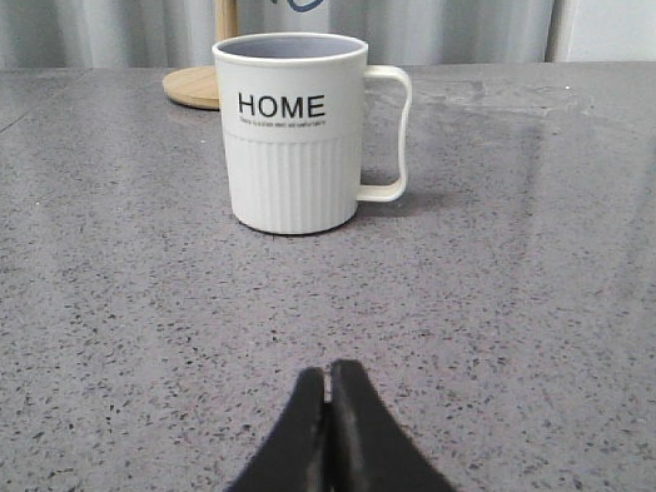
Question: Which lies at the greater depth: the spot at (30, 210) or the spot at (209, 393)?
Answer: The spot at (30, 210).

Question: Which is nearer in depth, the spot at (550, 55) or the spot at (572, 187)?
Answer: The spot at (572, 187).

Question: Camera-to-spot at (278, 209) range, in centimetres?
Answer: 33.8 cm.

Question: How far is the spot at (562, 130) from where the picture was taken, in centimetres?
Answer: 52.1 cm.

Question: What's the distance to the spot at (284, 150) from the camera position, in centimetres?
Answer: 31.9 cm.

